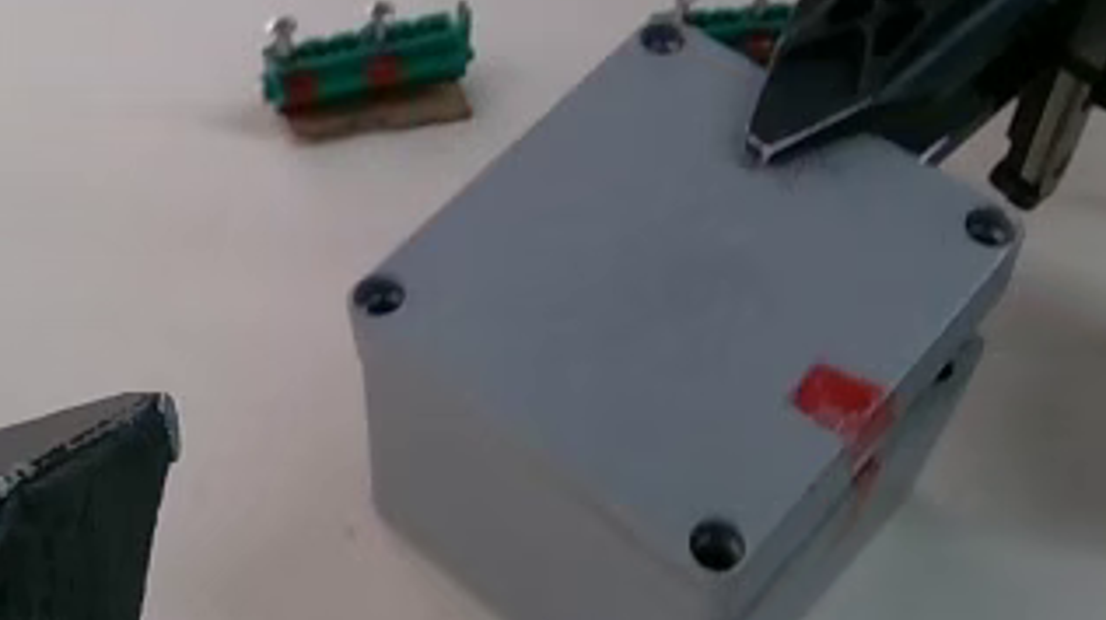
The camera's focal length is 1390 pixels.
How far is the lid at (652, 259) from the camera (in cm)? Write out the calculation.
Actual size ≈ 7.2 cm
Endpoints: (506, 154), (883, 427)
Size in the image = √((883 - 506)² + (427 - 154)²) = 465 px
Distance from the camera = focal length · actual size / size in the image = 1390 · 7.2 / 465 = 21.5 cm
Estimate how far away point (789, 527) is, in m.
0.188
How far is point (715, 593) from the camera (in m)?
0.181
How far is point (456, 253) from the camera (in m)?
0.210
